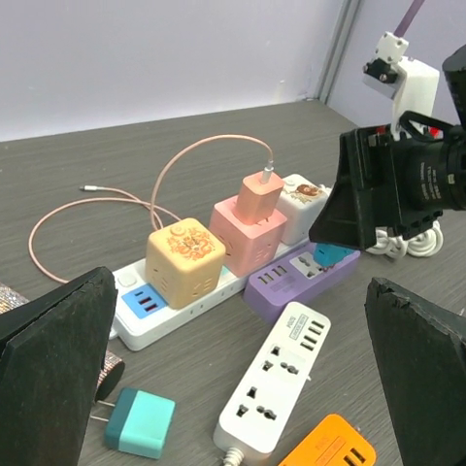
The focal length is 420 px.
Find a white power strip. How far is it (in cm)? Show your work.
Location: (253, 417)
Edges: (244, 375), (296, 401)
Size in the image = sqrt((296 - 244)^2 + (401 - 375)^2) = 58 px
Physical size: about 4.9 cm
Distance = focal length * physical size / size in the image = 420 * 4.9 / 58 = 35.5 cm
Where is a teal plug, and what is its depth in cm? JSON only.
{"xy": [139, 421], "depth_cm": 31.5}
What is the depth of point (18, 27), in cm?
54.4
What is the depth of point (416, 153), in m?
0.333
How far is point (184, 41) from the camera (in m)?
0.704
